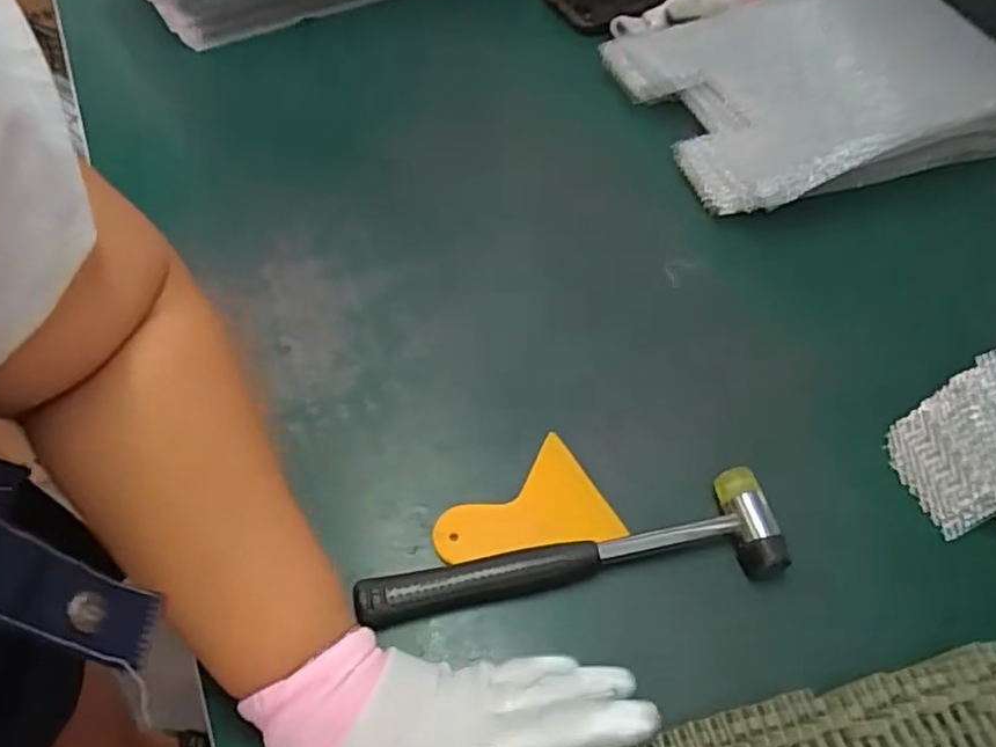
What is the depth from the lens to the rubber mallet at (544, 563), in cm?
39.6
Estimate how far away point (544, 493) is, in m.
0.409
